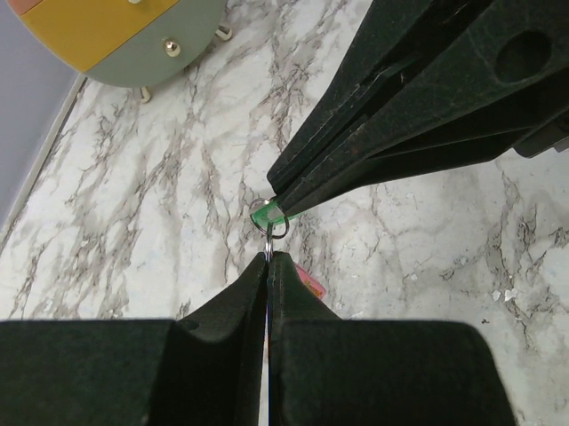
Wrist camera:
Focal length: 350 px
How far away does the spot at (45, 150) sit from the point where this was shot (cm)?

approx. 55.1 cm

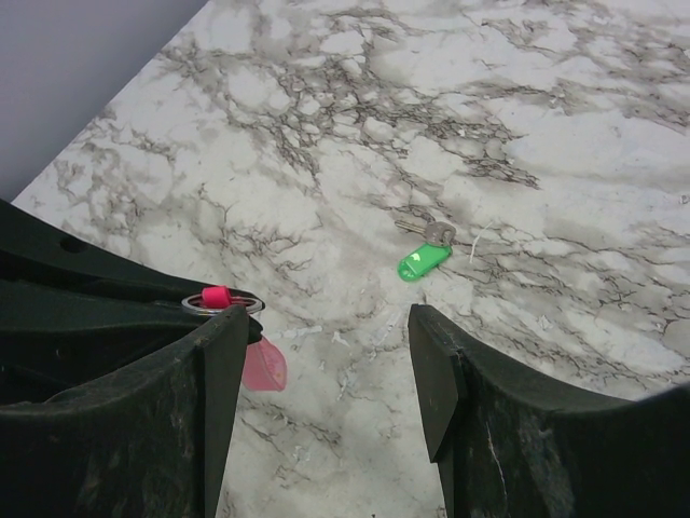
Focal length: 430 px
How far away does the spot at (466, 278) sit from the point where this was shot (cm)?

approx. 34.1 cm

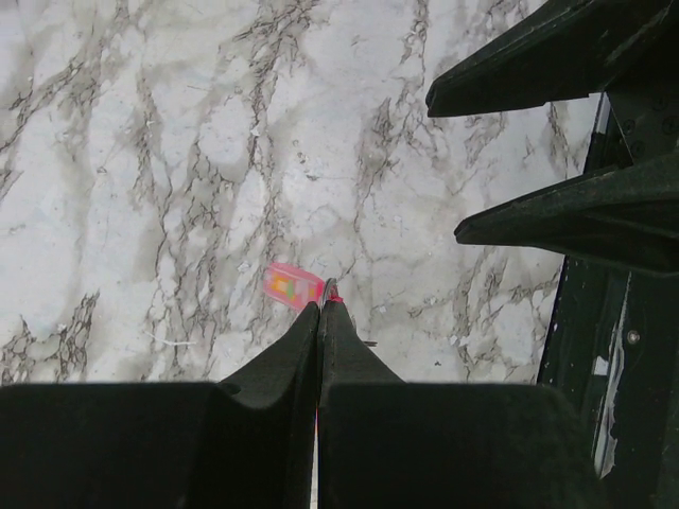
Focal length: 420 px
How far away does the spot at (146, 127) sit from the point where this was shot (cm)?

approx. 35.9 cm

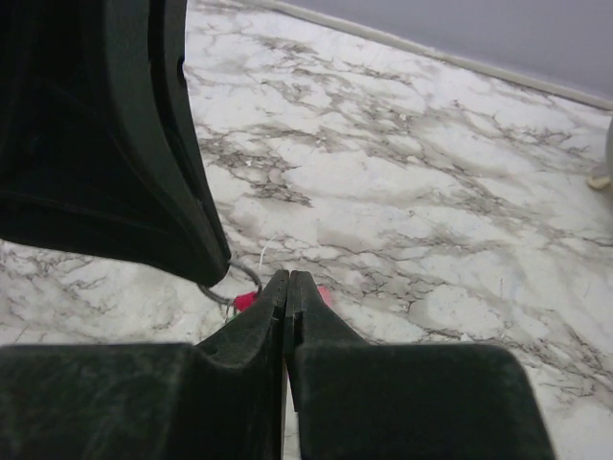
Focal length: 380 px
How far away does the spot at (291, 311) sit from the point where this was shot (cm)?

approx. 10.0 cm

